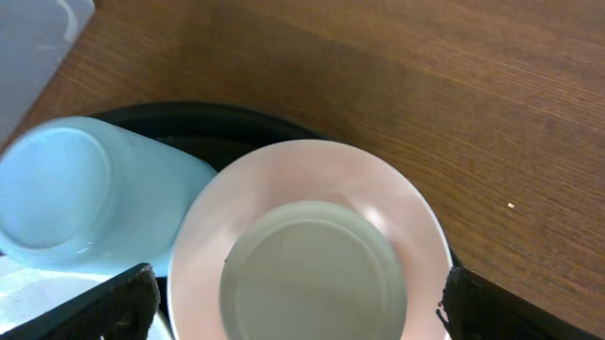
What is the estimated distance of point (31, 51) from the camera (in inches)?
9.12

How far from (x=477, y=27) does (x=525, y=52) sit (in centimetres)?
3.4

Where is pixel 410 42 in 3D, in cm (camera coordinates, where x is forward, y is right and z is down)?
(20.9, 7.6, -8.6)

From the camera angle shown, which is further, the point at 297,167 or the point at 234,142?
the point at 234,142

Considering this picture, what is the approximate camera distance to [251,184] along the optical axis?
140mm

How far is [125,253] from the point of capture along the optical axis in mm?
118

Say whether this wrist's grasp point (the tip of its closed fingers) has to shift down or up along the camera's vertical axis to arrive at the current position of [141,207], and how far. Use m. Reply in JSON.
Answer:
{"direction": "up", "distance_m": 0.020}

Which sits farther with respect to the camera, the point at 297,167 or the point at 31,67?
the point at 31,67

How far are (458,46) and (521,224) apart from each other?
0.395ft

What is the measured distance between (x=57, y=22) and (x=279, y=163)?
233mm

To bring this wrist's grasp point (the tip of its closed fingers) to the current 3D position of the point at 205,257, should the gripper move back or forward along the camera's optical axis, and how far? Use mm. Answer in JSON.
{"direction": "forward", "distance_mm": 42}

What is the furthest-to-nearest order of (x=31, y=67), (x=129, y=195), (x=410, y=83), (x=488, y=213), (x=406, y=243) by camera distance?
(x=31, y=67) → (x=410, y=83) → (x=488, y=213) → (x=406, y=243) → (x=129, y=195)

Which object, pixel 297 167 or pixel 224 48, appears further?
pixel 224 48

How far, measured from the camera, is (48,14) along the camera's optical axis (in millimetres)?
240

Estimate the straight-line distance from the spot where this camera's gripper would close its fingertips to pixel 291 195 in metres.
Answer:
0.049

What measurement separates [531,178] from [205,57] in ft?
0.741

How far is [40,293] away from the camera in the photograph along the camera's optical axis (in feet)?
0.592

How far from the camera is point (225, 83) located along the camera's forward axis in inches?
8.37

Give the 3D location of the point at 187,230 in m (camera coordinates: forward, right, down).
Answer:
(0.137, -0.050, 0.028)

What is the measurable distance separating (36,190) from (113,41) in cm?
16.8

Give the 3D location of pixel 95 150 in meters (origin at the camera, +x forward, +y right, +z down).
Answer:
(0.109, -0.073, -0.007)

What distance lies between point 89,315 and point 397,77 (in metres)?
0.199

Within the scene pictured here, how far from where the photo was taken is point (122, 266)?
124 millimetres

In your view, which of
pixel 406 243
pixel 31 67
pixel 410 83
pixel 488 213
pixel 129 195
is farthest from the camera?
pixel 31 67

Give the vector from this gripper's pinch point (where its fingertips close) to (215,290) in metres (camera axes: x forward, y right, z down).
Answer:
(0.041, -0.037, 0.019)

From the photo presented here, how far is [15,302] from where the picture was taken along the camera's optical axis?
0.591 feet

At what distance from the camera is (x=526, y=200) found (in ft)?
0.579
